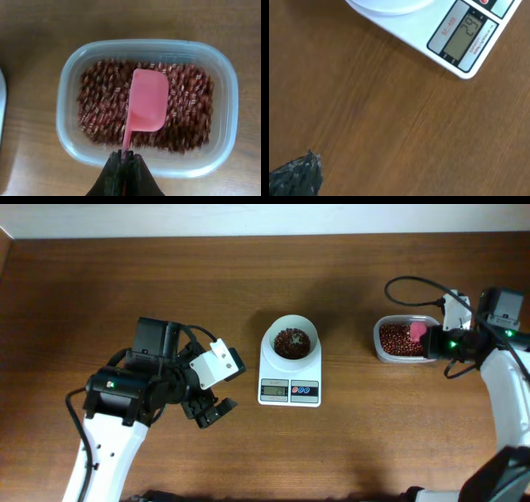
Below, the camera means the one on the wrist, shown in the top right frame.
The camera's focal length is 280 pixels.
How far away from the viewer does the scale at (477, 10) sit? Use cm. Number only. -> 29.8
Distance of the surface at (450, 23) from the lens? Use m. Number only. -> 0.301
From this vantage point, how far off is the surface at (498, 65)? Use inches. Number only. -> 12.1
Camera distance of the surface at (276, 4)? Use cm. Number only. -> 37.3
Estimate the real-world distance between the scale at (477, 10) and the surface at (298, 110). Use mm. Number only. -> 236
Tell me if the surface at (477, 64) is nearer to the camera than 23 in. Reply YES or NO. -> YES.
